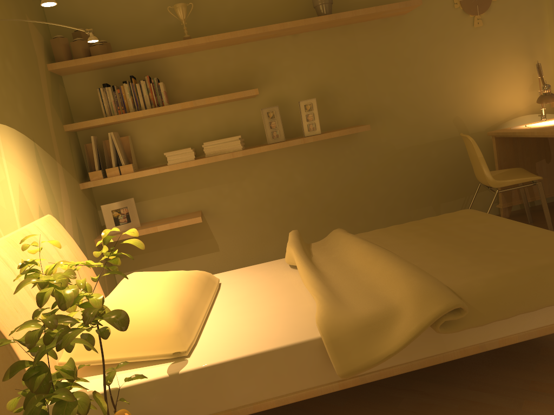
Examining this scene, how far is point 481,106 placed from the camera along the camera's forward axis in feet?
12.8

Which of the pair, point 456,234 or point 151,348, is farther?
point 456,234

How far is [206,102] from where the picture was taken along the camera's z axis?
10.8 ft

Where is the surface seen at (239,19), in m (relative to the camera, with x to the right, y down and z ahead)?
(-0.27, -1.39, 3.54)

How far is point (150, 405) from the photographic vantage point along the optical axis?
62.6 inches

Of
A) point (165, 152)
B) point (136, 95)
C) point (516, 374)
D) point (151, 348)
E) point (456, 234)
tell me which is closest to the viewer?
point (151, 348)

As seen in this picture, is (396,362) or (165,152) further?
(165,152)

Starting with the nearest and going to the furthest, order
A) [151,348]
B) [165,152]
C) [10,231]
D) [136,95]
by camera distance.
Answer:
[151,348] < [10,231] < [136,95] < [165,152]

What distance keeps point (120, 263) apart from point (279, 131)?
220 centimetres

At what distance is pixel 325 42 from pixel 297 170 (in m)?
1.00

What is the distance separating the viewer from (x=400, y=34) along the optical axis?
3.73m

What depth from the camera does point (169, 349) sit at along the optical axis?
1.68 metres

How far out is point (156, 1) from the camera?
3.44 metres

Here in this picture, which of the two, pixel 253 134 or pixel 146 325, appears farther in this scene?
pixel 253 134

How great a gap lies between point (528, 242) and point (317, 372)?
1084mm

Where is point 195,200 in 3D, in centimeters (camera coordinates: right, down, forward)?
(-63, -6, 369)

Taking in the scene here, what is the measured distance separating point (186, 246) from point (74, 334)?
279cm

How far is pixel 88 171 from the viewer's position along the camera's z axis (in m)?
3.54

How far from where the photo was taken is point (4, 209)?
2.06 metres

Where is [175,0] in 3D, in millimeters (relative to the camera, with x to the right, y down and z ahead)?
(-731, -1492, 3460)

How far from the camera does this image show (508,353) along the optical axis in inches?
79.0

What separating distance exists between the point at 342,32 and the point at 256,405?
2914mm

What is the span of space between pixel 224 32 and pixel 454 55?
1.83m
